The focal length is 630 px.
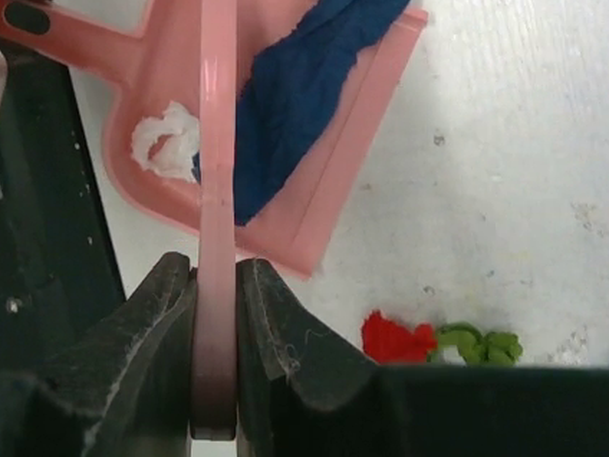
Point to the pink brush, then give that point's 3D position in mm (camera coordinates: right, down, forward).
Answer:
(214, 138), at (-24, -23, 160)

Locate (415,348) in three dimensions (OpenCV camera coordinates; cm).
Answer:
(5.6, 6.2, 33.6)

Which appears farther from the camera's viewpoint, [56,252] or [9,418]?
[56,252]

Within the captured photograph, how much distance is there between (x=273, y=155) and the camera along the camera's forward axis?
0.312 meters

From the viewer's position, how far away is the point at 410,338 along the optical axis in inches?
13.24

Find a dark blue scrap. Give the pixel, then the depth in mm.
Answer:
(298,97), 304 mm

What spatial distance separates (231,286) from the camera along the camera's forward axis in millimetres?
126

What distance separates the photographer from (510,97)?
30.3 cm

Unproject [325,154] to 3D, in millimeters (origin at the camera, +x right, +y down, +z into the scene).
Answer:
(10, -38, 324)

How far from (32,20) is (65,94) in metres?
0.074

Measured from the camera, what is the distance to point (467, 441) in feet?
0.105

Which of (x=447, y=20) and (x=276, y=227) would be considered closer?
(x=447, y=20)

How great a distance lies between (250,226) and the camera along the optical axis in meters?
0.335

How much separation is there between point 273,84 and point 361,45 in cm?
4.6

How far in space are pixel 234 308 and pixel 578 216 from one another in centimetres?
24.0

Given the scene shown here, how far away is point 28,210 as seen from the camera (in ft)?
1.219

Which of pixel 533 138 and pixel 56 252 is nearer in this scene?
pixel 533 138

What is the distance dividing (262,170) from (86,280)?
0.143 meters

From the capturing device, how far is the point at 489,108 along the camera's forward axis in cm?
30.6
